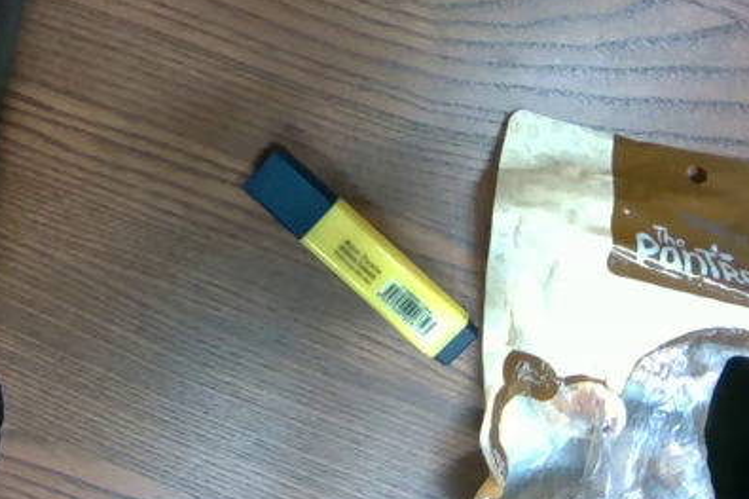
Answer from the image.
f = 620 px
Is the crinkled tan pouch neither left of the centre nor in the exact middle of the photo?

yes

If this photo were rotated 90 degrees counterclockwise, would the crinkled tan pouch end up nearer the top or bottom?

top

